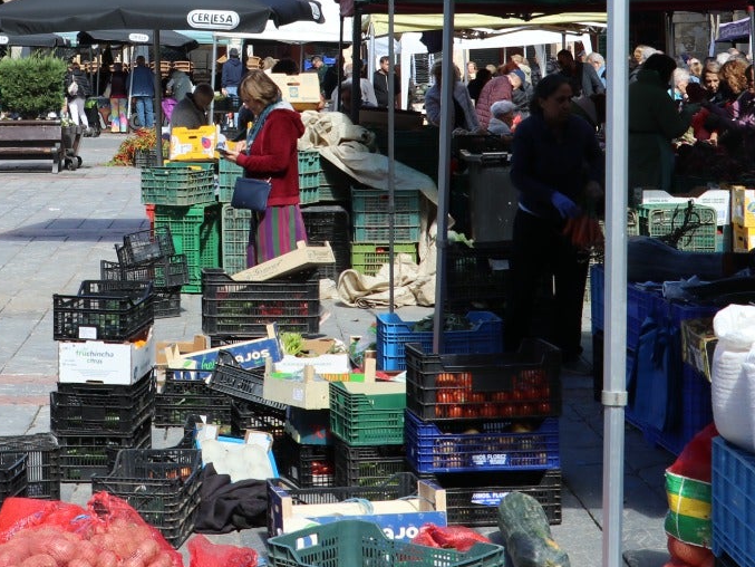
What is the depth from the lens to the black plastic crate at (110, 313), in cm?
636.7
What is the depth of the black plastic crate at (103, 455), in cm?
629.7
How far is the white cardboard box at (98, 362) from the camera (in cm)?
629.7
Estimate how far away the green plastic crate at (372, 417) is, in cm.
596.1
